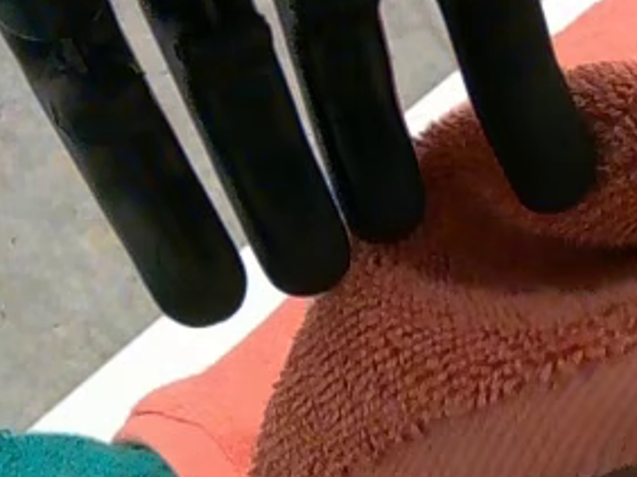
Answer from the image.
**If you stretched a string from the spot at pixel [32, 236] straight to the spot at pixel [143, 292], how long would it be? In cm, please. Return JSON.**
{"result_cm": 7.8}

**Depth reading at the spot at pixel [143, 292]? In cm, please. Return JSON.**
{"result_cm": 63.4}

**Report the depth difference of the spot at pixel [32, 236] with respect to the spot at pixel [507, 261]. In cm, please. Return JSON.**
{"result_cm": 46.9}

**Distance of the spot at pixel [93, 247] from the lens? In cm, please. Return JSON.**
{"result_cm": 62.4}

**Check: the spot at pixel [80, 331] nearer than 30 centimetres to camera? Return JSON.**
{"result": false}

